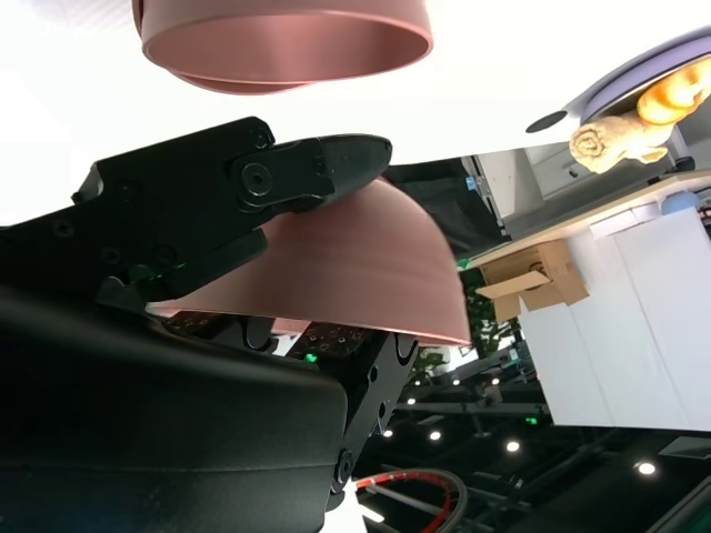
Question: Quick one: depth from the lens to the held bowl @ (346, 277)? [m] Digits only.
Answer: 0.12

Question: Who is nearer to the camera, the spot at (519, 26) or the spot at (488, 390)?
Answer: spot at (519, 26)

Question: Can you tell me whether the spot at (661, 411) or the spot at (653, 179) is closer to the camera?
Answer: spot at (653, 179)

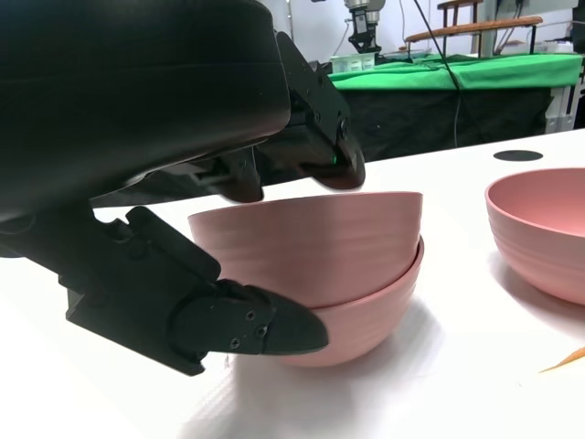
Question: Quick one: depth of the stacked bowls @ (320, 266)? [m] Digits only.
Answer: 0.14

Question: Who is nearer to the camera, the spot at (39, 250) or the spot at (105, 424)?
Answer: spot at (39, 250)

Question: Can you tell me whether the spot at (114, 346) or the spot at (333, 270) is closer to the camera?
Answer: spot at (333, 270)

